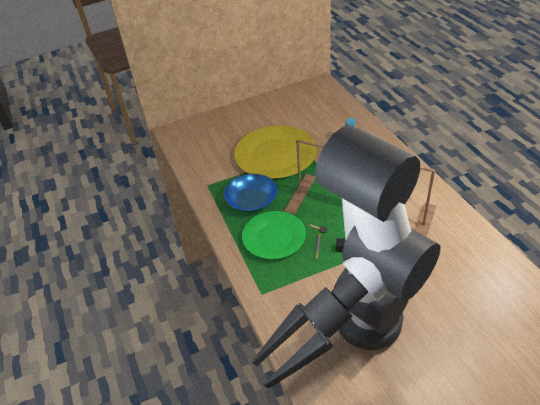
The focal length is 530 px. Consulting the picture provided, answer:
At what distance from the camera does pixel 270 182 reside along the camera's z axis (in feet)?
4.913

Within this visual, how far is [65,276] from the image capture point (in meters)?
2.264

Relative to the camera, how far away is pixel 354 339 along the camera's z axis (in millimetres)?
1124

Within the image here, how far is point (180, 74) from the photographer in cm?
168.3

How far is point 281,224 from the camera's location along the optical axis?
1.408 m

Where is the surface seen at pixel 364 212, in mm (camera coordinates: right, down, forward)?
(146, 15, 822)

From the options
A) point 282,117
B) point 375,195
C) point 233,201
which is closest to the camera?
point 375,195

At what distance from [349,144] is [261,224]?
640 mm

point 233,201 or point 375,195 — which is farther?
point 233,201

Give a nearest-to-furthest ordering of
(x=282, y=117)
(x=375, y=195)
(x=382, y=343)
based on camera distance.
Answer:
(x=375, y=195) → (x=382, y=343) → (x=282, y=117)

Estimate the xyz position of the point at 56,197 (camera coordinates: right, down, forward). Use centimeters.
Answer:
(-104.9, -2.3, 262.2)

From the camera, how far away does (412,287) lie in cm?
86.4

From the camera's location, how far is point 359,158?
0.786 metres

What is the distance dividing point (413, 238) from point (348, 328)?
0.366m

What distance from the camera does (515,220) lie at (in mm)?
2297

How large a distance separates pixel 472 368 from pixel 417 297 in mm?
194

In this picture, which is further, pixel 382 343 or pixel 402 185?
pixel 382 343

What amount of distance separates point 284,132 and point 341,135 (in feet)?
2.851

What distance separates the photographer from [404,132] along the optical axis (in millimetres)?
2778

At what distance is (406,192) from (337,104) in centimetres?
100.6

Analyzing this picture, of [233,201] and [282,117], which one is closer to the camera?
[233,201]

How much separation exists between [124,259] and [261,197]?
105.0cm

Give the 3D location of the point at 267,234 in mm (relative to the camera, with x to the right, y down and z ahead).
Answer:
(-5, 82, 1388)
